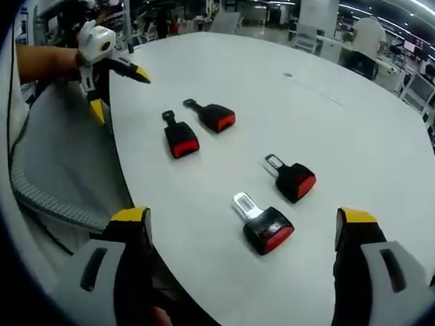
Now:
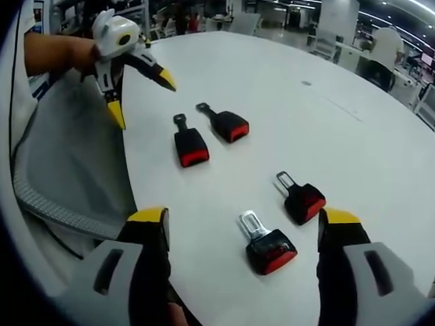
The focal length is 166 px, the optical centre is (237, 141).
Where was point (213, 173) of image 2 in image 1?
[204, 162]
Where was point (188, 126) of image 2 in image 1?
[176, 121]
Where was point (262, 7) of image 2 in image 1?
[242, 6]
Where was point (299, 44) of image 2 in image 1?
[281, 39]
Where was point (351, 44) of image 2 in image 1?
[333, 37]
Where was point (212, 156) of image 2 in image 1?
[202, 146]
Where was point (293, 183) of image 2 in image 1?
[282, 164]
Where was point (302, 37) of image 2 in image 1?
[283, 33]
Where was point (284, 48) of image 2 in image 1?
[265, 44]
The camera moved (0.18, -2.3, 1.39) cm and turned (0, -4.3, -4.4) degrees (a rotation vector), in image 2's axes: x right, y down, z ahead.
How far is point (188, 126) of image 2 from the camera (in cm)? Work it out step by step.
In image 1: (176, 121)
Lens distortion: small
Corrected for the turn = (176, 121) rotated by (0, 4.3, 4.4) degrees = (191, 117)
Disparity in y = 117 - 126 = -9 px, too small to triangulate
Depth ≈ 36.2 cm
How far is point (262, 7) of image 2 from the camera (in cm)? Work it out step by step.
In image 1: (242, 6)
Lens distortion: too large to triangulate
Depth ≈ 393.6 cm
